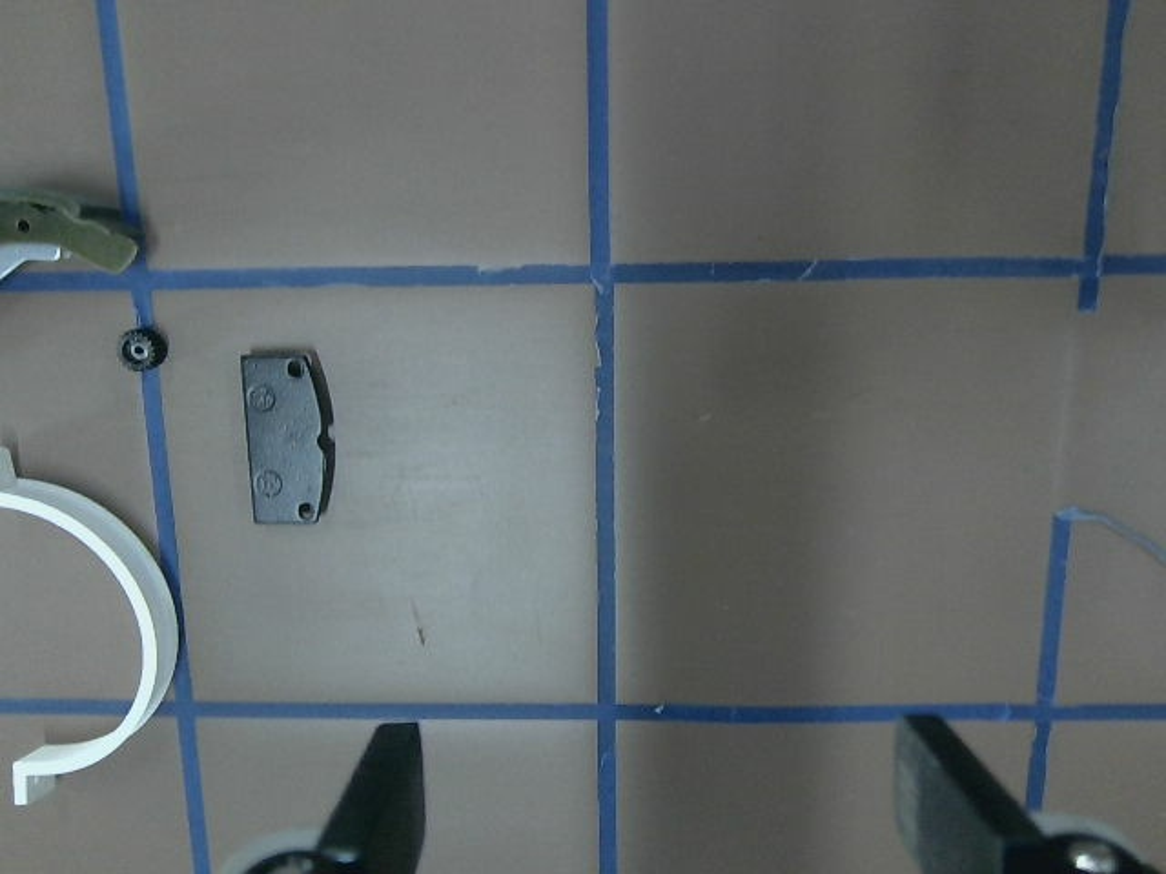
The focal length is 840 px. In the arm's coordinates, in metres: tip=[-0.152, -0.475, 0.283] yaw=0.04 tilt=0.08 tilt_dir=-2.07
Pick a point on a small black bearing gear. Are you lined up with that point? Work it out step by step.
Small black bearing gear: at (143, 346)
Where the gripper would land: (634, 454)
Gap right in the picture ≈ -0.253 m
Gap up in the picture ≈ 0.058 m
Picture right, in the arm's axes = (cos(yaw), sin(yaw)) = (cos(0.04), sin(0.04)) = (0.999, 0.040)
Picture up, in the arm's axes = (-sin(yaw), cos(yaw)) = (-0.040, 0.999)
Move = gap right × picture right + gap up × picture up = -0.253 × (0.999, 0.040) + 0.058 × (-0.040, 0.999) = (-0.255, 0.048) m
Target = tip + move = (-0.152, -0.475) + (-0.255, 0.048) = (-0.407, -0.427) m
Distance to move = √((-0.255)² + 0.048²) = 0.259 m
Lined up (within 0.02 m)? 0.259 ≥ 0.02, so no
